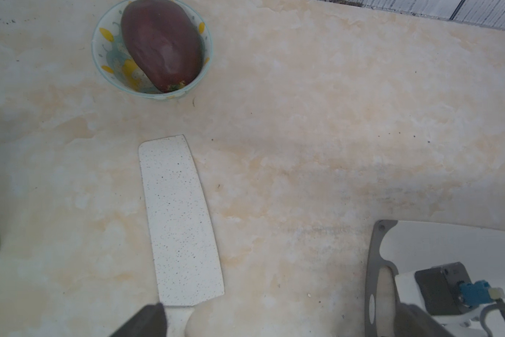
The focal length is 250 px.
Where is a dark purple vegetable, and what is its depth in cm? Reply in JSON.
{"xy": [160, 33], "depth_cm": 23.9}
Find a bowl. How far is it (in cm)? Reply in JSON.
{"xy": [116, 65], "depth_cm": 26.6}
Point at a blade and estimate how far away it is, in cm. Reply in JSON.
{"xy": [187, 263], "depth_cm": 26.1}
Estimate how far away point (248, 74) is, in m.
0.326
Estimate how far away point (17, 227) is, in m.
0.244
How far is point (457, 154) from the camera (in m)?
0.352
